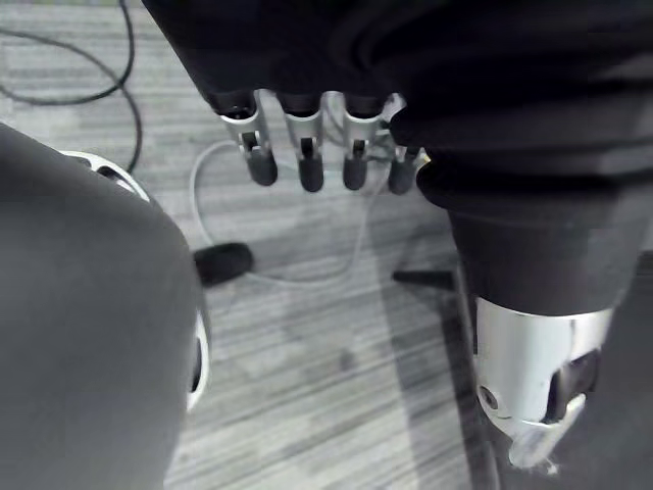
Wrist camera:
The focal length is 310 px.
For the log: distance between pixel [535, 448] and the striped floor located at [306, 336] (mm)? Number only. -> 576
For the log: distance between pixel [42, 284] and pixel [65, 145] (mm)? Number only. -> 580
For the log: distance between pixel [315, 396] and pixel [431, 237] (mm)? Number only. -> 461
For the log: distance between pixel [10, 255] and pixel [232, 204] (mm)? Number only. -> 523
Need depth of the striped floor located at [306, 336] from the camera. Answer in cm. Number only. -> 66
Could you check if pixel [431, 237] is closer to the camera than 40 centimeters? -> no
